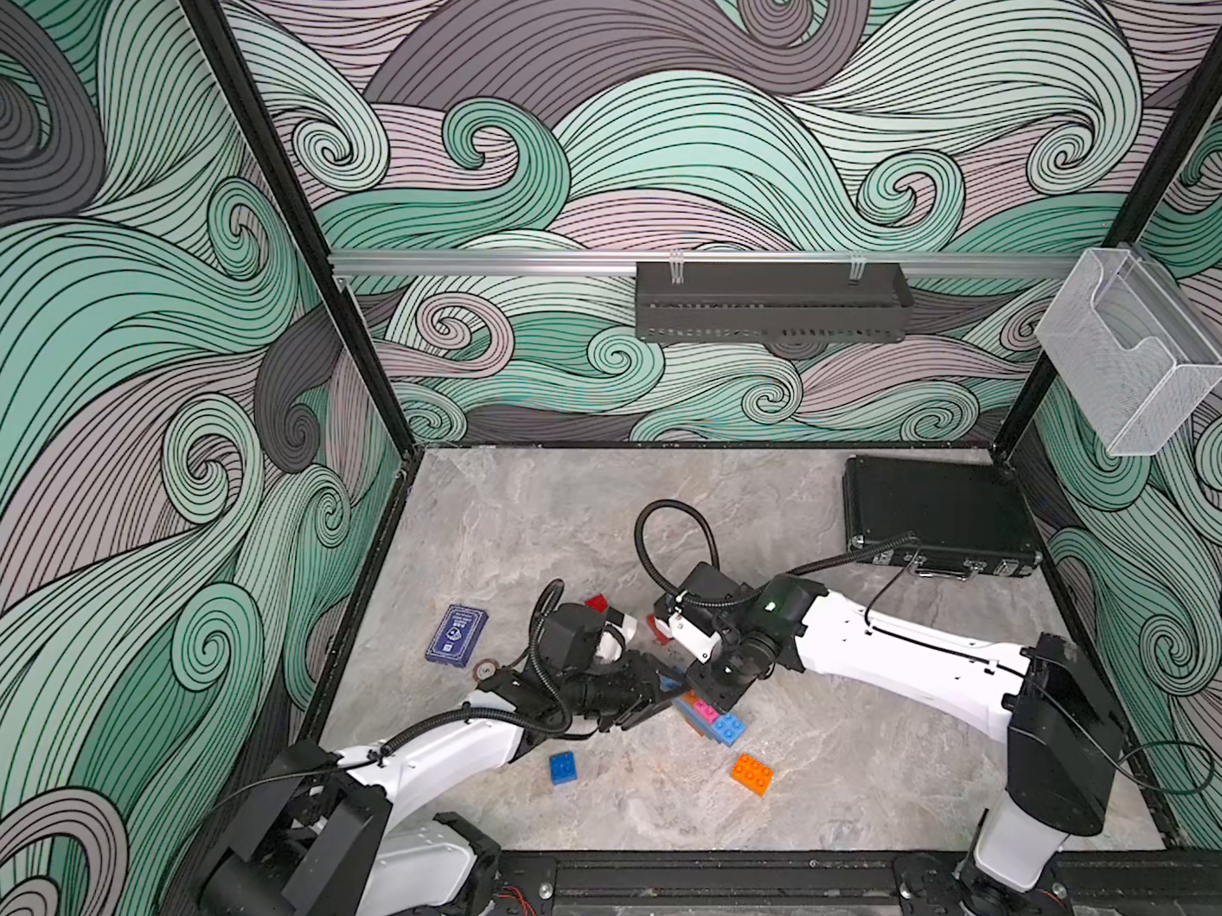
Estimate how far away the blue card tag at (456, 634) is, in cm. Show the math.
Edge pixels: (445, 664), (468, 605)
True size ≈ 9.4 cm
Size in the image = √((468 - 445)² + (664 - 605)²) = 63 px
Focal length ≈ 630 px
Depth = focal length · true size / size in the image = 630 · 9.4 / 63 = 94.0 cm
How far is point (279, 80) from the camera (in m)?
0.792
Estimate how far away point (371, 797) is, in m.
0.441
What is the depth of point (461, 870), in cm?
62.3
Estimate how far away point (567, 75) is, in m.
0.799
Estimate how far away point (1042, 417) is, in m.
1.164
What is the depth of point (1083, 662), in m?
0.471
